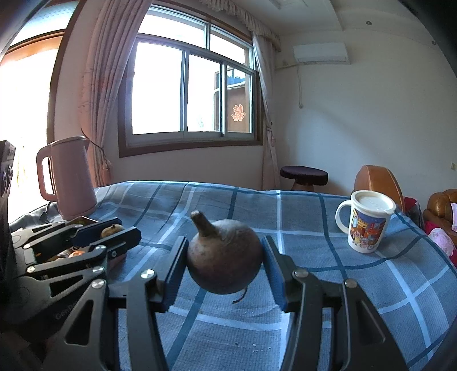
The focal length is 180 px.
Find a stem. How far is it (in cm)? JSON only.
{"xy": [205, 225], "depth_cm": 9.5}
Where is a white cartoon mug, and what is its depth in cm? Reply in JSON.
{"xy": [367, 221], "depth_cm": 21.5}
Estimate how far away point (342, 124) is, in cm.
173.3
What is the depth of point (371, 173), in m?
0.91
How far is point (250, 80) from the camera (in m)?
1.99
